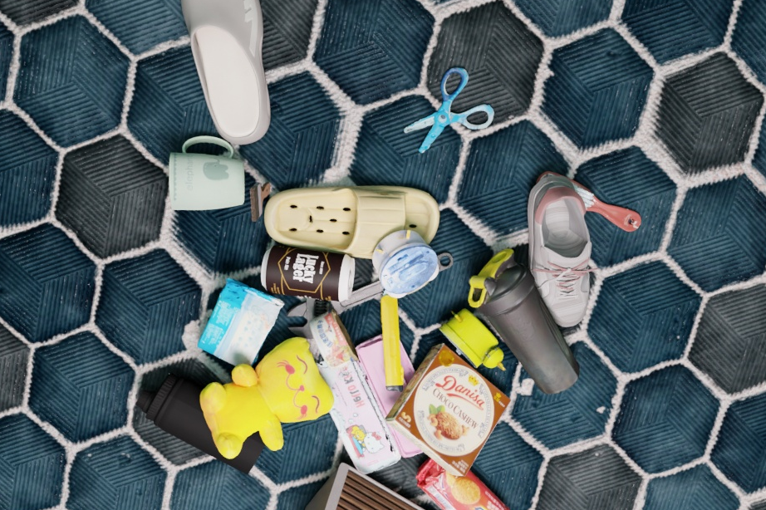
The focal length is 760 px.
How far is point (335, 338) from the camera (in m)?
1.105
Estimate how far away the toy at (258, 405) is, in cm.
112.1
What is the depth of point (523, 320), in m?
1.080
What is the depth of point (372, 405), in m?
1.173
